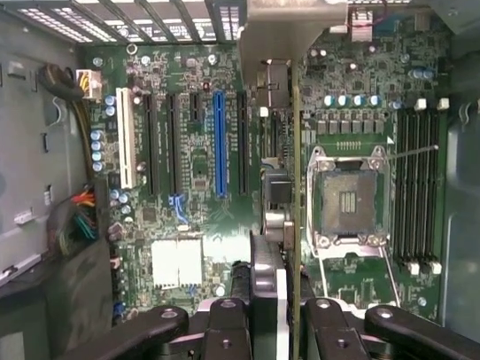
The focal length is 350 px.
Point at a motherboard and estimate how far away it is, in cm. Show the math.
Position in the image: (185, 144)
Edges: (95, 168), (443, 168)
Apparent size = 443 − 95 = 348 px
Physical size ≈ 31.3 cm
Depth = focal length × physical size / apparent size = 350 × 31.3 / 348 = 31.5 cm
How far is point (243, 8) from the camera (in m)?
0.214
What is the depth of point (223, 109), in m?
0.306
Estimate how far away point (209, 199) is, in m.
0.317
